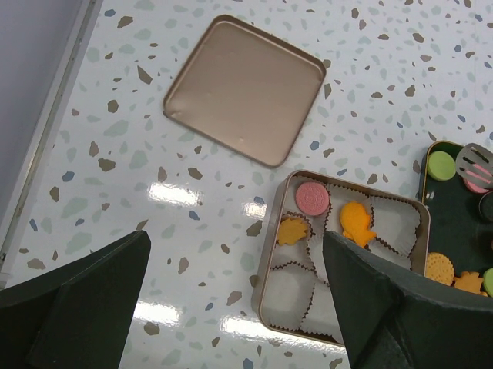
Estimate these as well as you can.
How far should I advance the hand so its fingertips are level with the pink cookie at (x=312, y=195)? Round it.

6 in

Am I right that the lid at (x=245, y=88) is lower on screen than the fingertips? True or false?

false

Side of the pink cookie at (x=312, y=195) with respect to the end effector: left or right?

right

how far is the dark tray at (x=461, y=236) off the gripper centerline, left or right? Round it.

right 12 in

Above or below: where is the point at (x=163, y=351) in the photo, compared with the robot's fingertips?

below

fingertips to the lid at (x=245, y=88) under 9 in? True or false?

false

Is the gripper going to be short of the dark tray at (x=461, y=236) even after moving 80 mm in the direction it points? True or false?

true

